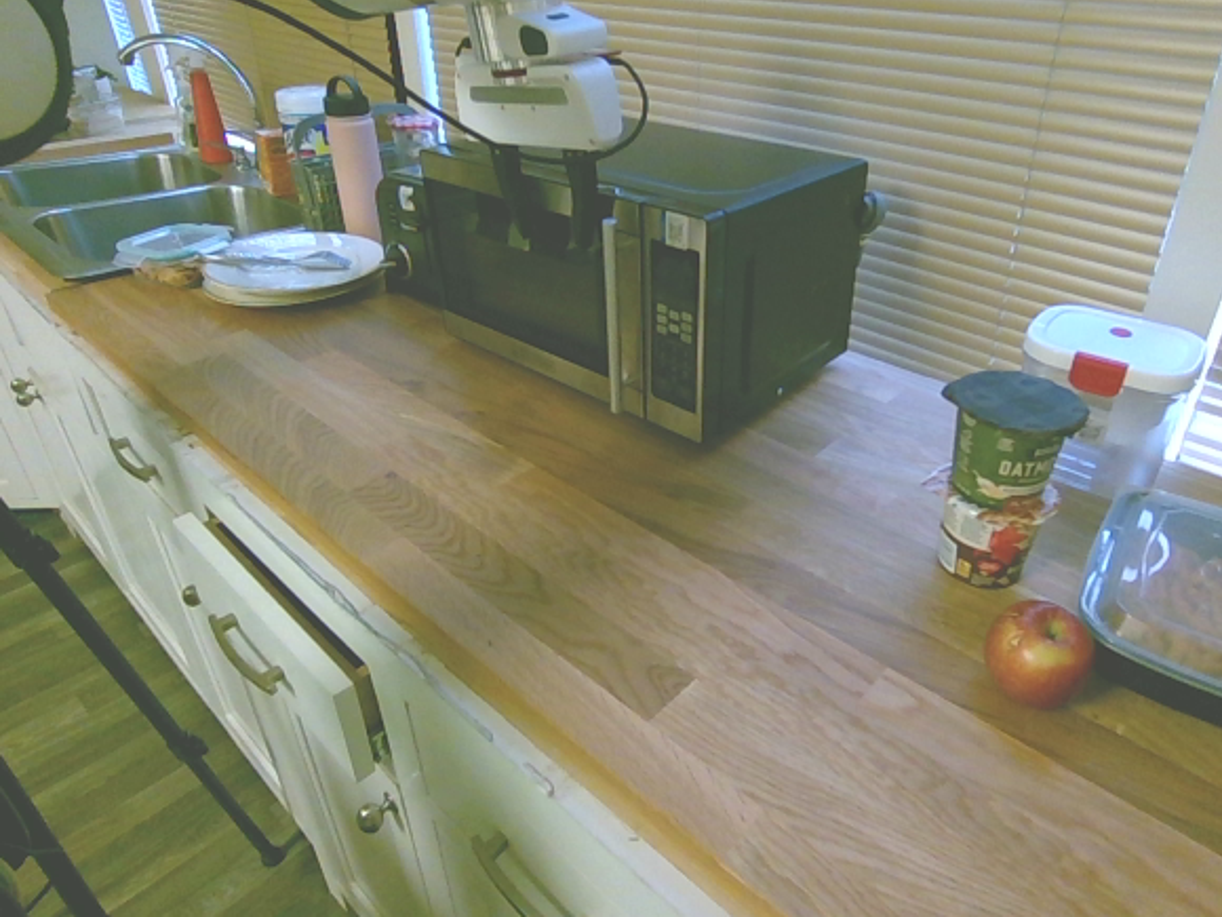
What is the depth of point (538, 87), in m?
0.741
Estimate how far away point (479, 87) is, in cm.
79.7
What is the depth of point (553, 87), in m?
0.728
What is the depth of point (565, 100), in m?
0.725
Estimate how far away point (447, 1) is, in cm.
64.2
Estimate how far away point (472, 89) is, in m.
0.804
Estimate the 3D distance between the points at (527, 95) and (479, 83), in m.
0.070
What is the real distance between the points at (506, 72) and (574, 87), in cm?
8.0
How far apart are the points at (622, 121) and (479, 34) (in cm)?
14.1
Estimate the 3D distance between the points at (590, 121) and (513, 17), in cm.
10.5
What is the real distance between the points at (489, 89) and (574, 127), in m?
0.118
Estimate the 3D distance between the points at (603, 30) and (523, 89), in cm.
9.5
